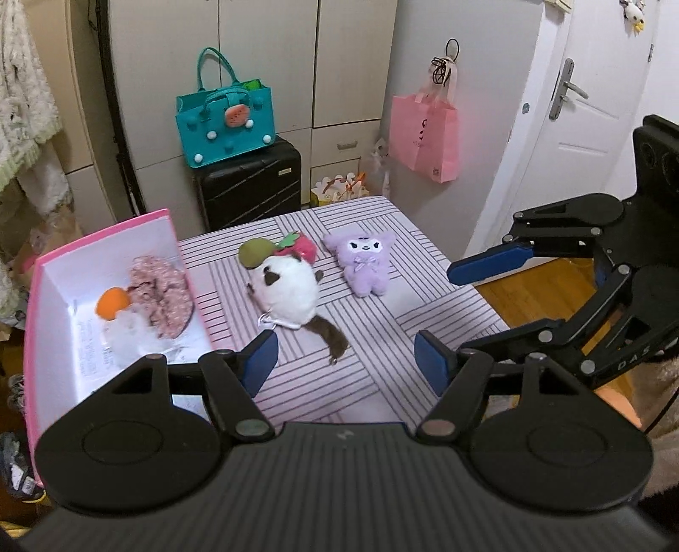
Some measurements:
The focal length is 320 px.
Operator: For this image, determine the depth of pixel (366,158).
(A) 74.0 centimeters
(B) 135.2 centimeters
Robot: B
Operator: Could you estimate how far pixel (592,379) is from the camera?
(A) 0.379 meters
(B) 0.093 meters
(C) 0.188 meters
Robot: B
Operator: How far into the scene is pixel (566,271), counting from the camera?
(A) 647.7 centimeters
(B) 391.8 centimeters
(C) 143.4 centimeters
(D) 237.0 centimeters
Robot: C
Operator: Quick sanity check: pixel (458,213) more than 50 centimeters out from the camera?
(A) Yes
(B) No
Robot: A
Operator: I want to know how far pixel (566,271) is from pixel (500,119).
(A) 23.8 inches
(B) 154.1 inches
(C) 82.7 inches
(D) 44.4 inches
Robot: D
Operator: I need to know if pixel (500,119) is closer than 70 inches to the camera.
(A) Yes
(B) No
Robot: A
